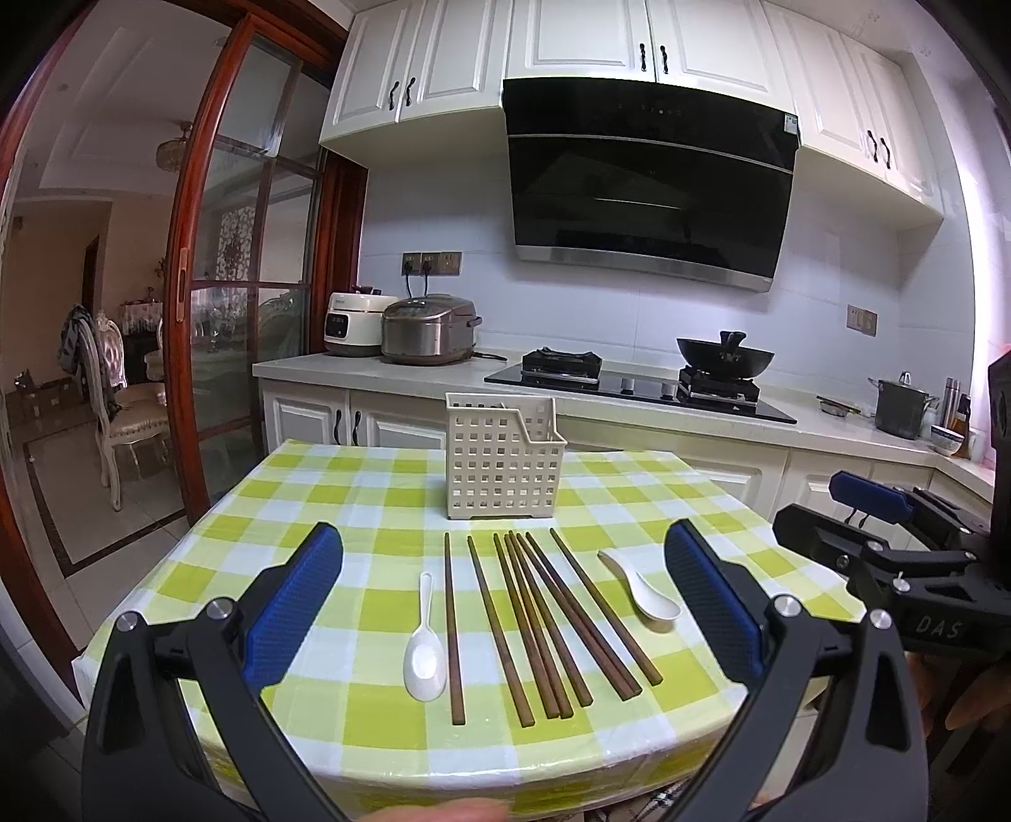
> So the gripper opens to 80 mm. Is the cream perforated utensil holder at (504,465) narrow enough for it?
No
> Moving the cream perforated utensil holder at (504,465) horizontally to reach the wok: right or left?
Right
> The dark extractor hood is staying where it is; to get the cream perforated utensil holder at (504,465) there, must it go farther from the camera or closer to it?
Farther
> In camera terms, the target is the dark extractor hood at (644,202): what left/right, up/down and forward/back move should the wok at (725,358) make to get there?
Left 138 mm / up 509 mm / forward 134 mm
> In this photo, which way must the cream perforated utensil holder at (504,465) travel vertically to reach the dark extractor hood: up or down?
Up
